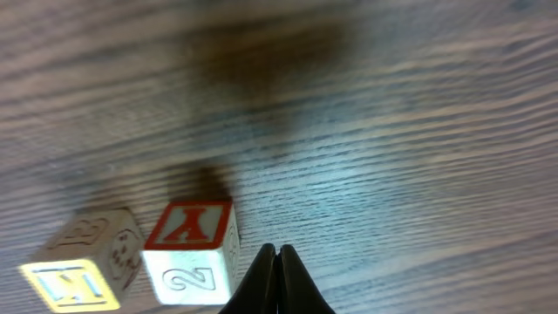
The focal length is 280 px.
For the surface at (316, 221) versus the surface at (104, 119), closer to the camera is the surface at (104, 119).
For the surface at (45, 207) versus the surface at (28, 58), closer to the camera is the surface at (28, 58).
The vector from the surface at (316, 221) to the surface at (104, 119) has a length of 0.100 m.
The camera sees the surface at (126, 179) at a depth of 0.124 m.
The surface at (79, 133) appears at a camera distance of 0.114 m.
